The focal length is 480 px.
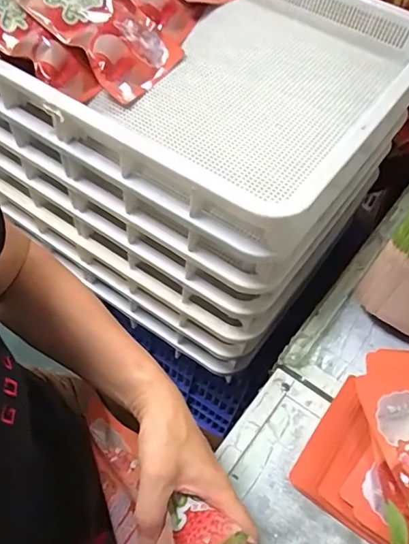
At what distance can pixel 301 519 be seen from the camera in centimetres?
49.8

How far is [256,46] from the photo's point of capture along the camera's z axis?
0.757m

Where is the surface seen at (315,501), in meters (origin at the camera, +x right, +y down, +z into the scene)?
(0.118, 0.245, 0.504)

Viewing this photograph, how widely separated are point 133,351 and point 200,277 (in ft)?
0.832

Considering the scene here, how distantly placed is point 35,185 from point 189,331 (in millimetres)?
329

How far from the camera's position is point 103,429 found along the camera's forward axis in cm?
46.1

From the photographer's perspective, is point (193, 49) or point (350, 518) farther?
point (193, 49)

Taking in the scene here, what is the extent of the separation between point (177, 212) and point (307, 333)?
0.781 ft

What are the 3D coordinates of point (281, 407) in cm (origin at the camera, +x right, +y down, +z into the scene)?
(9.2, 16.4, 57.5)

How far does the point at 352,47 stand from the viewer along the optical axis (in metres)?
0.767

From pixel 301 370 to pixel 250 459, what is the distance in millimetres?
136

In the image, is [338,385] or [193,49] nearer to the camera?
[338,385]

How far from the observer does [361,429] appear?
536 mm

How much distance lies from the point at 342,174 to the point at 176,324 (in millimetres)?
333

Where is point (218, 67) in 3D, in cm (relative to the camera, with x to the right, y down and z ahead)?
(1.9, -29.5, 71.8)

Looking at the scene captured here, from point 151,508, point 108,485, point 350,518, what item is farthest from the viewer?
point 350,518

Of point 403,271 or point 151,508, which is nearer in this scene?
point 151,508

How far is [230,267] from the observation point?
60.4 cm

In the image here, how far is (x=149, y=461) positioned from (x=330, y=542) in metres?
0.255

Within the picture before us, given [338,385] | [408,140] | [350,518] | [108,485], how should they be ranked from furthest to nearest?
[408,140]
[338,385]
[350,518]
[108,485]

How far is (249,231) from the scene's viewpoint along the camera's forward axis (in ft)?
1.818

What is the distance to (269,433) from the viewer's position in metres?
0.552

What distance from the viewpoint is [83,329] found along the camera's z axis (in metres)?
0.434
